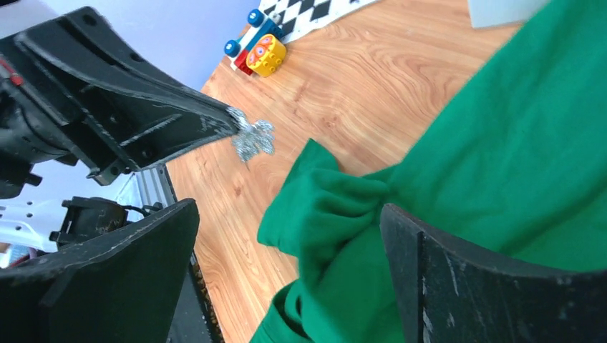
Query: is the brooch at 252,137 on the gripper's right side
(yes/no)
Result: no
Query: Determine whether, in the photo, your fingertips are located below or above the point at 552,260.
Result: above
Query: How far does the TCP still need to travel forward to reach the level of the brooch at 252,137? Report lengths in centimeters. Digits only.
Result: 5.9
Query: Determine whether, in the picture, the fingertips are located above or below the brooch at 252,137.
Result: below
